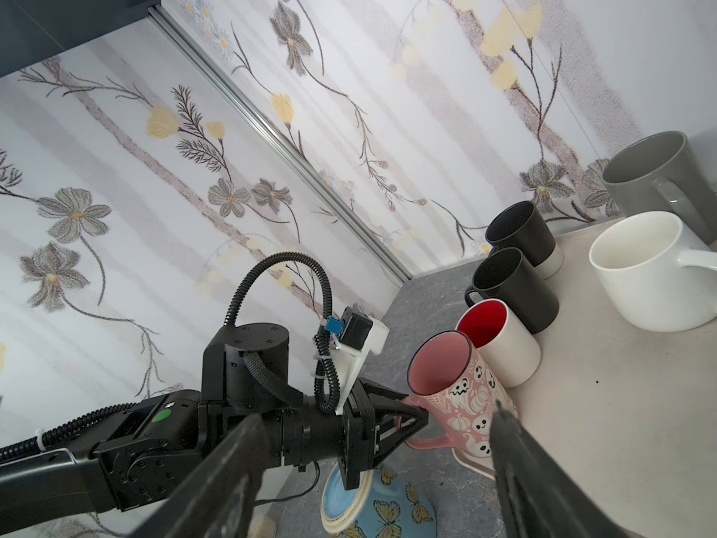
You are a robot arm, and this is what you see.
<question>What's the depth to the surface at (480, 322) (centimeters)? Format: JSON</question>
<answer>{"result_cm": 43.3}</answer>
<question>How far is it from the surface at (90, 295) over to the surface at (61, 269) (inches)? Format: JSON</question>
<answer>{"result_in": 2.6}</answer>
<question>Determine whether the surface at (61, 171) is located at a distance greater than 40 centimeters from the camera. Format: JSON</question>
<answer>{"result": true}</answer>
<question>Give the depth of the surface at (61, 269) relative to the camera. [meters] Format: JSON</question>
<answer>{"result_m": 0.632}</answer>
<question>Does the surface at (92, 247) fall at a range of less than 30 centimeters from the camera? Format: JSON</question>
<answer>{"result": false}</answer>
